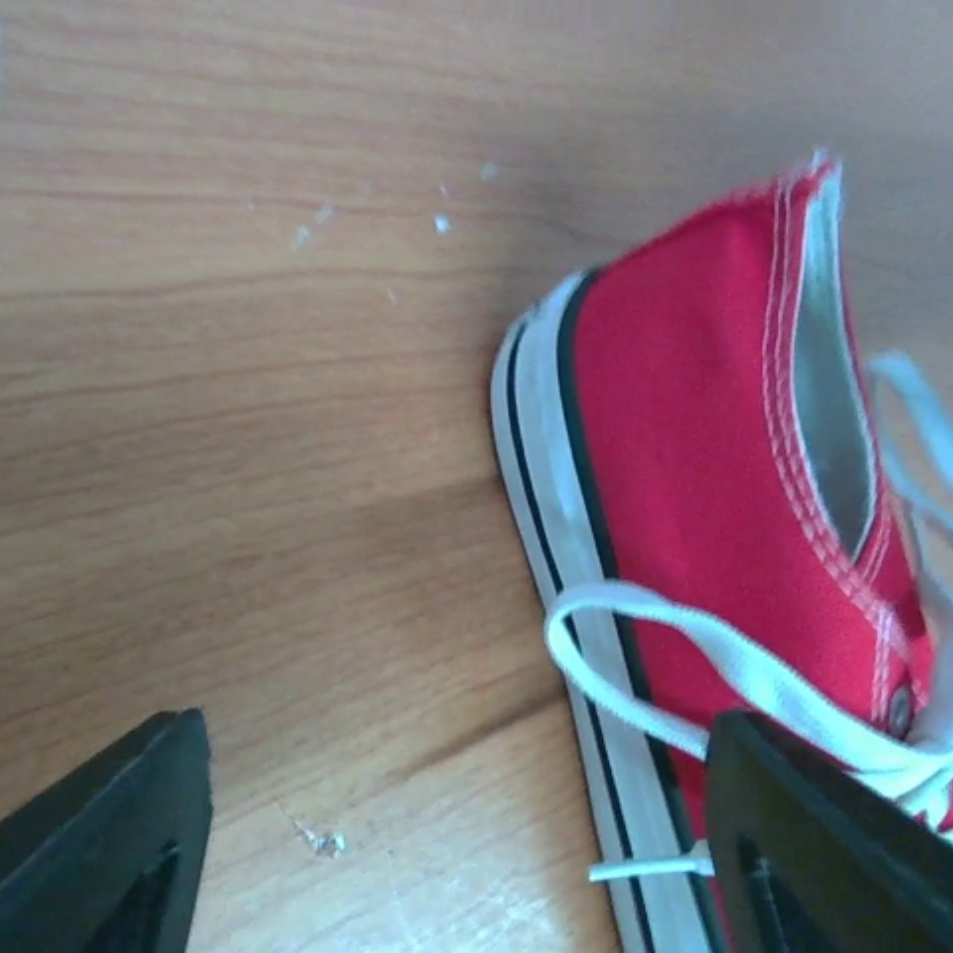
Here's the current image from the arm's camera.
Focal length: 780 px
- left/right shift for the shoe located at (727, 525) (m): right by 0.05
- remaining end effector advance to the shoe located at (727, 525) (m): 0.05
